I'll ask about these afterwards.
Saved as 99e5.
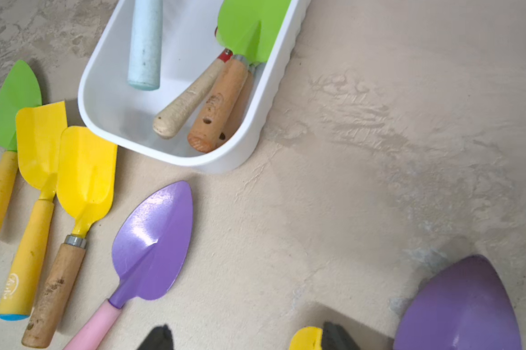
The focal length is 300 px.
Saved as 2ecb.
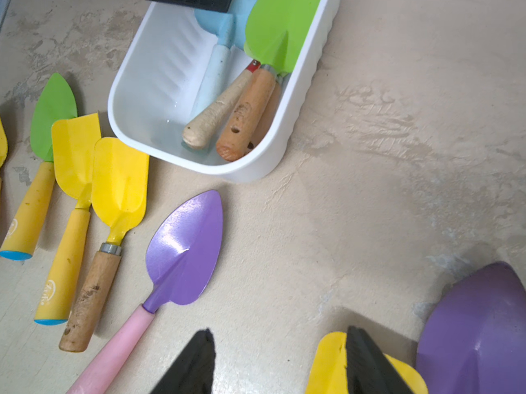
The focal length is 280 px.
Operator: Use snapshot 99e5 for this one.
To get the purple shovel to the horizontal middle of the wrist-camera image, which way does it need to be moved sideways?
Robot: right
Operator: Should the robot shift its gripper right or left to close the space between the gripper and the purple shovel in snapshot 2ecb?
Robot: left
